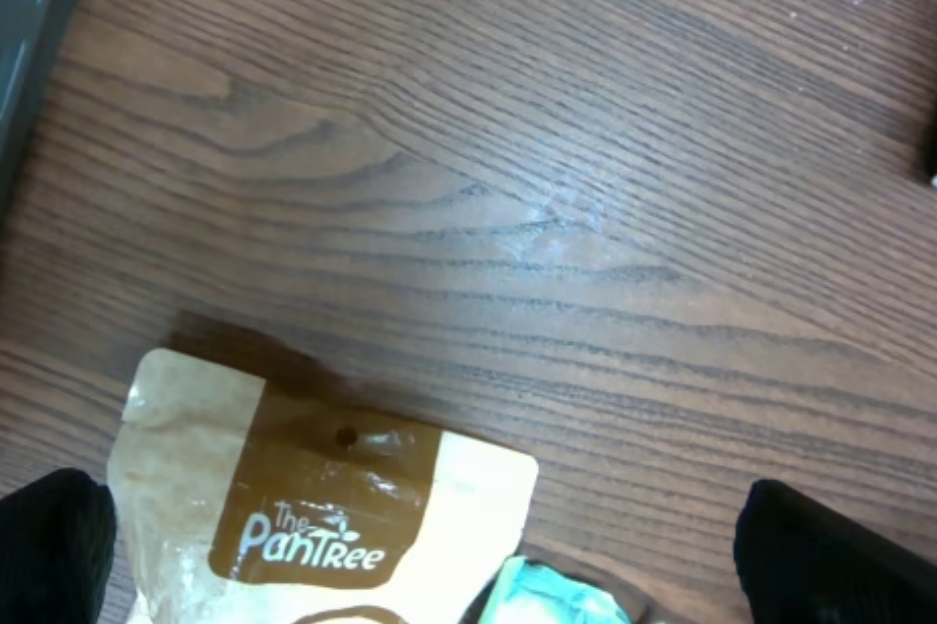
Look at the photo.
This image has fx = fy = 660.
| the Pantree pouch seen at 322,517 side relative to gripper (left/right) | left |
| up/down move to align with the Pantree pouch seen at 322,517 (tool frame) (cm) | 10 down |
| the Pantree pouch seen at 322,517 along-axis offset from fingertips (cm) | 10 |
